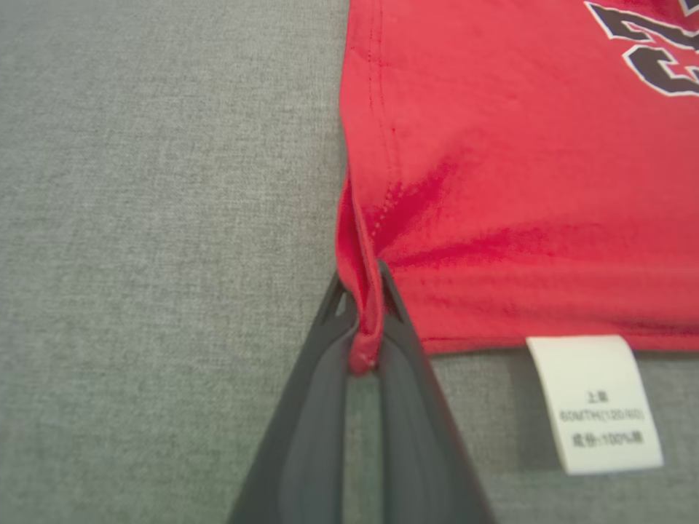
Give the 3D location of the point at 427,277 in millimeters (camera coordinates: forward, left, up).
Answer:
(109, -24, -4)

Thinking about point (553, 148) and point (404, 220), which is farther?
point (553, 148)

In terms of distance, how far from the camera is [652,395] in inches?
3.96

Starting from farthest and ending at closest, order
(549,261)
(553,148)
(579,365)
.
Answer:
1. (553,148)
2. (549,261)
3. (579,365)

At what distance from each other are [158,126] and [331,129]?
69mm

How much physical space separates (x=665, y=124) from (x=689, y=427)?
0.124 metres

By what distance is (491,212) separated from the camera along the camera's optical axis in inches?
4.73

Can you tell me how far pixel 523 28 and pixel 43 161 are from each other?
227 millimetres

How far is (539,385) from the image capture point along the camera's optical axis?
0.100 m

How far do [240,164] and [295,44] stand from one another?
83 millimetres

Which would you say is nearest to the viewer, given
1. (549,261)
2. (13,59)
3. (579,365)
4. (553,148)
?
(579,365)

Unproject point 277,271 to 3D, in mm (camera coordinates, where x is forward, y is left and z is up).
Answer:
(111, 22, -3)

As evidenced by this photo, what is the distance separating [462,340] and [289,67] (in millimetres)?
139

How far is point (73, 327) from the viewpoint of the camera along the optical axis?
10.2cm

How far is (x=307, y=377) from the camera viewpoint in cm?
6.9

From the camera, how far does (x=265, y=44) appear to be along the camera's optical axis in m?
0.167

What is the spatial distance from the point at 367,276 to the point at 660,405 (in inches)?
3.67

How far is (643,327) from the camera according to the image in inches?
4.22

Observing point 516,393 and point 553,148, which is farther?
point 553,148

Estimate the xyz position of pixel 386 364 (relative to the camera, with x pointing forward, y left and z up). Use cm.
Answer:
(7.5, -0.8, -2.1)

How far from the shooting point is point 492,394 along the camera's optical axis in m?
0.099

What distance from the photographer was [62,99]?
0.145 metres

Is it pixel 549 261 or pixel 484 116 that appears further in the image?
pixel 484 116
